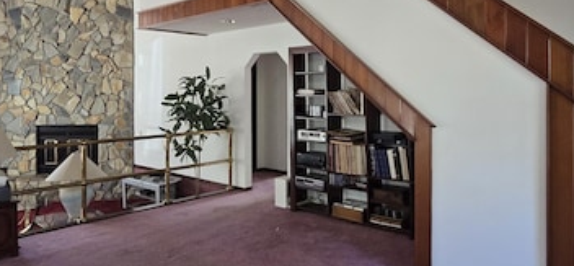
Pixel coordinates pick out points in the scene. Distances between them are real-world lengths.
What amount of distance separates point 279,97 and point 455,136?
5173mm

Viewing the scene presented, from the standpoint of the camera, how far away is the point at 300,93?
17.2 feet

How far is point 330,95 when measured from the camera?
4949 mm

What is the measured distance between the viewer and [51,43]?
783 cm

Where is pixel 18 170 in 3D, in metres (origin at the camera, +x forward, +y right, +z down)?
(8.05, -4.52, 0.61)

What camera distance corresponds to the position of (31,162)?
318 inches

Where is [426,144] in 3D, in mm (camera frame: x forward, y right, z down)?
(3074, 971, 76)

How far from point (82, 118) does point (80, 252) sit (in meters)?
4.23

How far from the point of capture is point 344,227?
15.1 ft

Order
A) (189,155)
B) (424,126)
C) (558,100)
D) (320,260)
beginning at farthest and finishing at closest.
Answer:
(189,155) > (320,260) > (424,126) > (558,100)

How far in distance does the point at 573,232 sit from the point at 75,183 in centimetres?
445

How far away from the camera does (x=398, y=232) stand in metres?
4.38

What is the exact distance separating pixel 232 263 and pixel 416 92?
1980mm

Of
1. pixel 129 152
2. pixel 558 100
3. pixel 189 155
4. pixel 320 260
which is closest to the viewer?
pixel 558 100

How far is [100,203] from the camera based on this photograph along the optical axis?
312 inches

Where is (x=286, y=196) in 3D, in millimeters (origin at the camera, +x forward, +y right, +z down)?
(5363, 8, 735)

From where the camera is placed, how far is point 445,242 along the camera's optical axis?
3.07 m

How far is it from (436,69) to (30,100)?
7.39 meters

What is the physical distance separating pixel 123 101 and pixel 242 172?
2605 millimetres

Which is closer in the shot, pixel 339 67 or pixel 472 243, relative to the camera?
pixel 472 243

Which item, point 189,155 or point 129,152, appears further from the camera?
point 129,152

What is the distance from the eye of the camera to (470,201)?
9.57 feet

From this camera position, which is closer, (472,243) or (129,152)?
(472,243)
